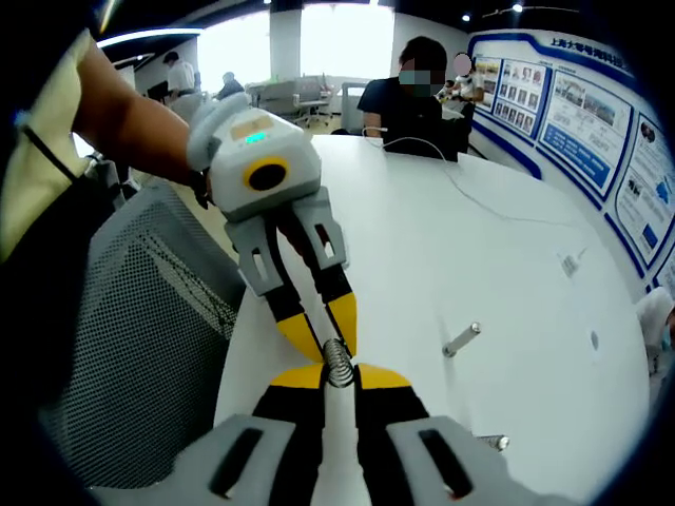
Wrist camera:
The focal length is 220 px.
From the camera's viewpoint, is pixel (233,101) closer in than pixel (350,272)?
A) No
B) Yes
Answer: B
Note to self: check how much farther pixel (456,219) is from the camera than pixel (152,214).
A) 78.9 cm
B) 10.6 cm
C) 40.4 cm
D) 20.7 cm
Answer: D
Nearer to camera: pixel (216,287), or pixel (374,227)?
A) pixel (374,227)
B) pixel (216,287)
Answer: B
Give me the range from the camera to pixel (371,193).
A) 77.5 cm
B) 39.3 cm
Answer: B
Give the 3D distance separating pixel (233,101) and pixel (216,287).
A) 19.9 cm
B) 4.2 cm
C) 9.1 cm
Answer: A
